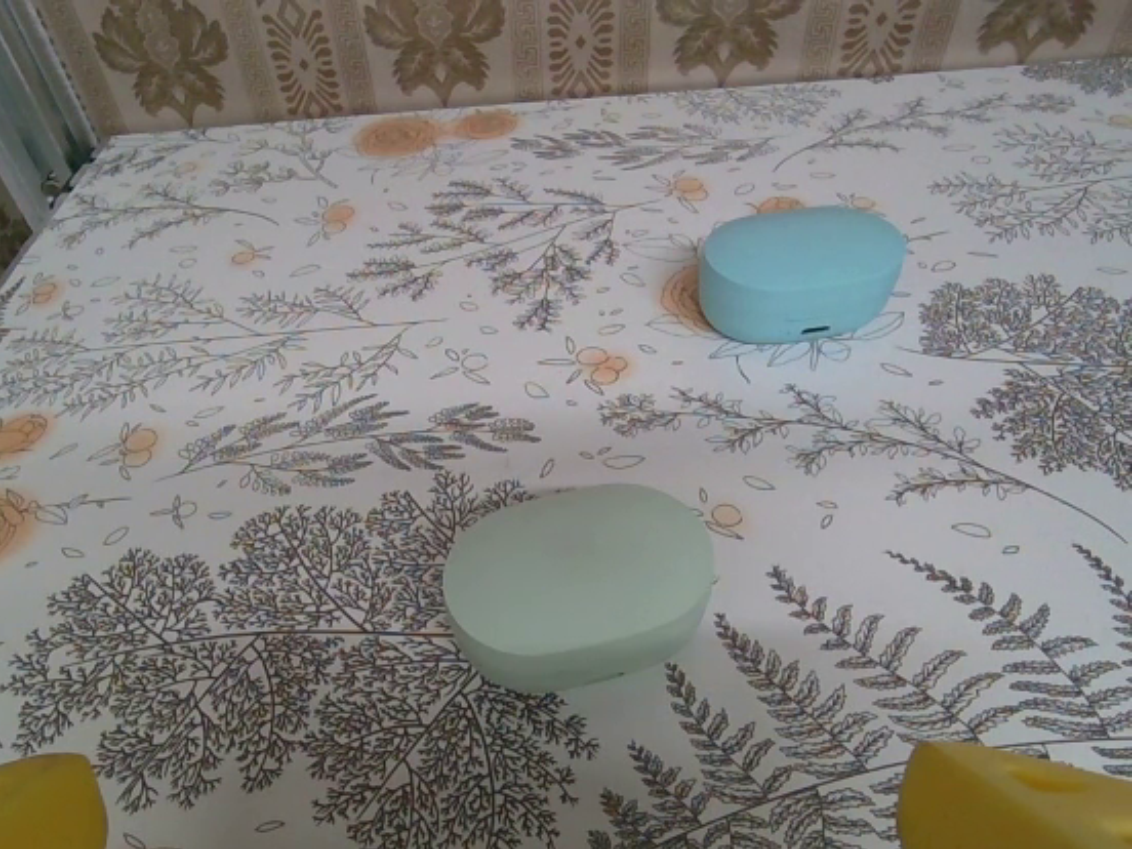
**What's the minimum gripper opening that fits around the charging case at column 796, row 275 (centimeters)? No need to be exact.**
Best guess: 6 cm.

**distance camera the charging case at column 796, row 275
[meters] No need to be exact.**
Approximately 0.23 m.

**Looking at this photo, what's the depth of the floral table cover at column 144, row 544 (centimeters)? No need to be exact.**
I'd say 22 cm.

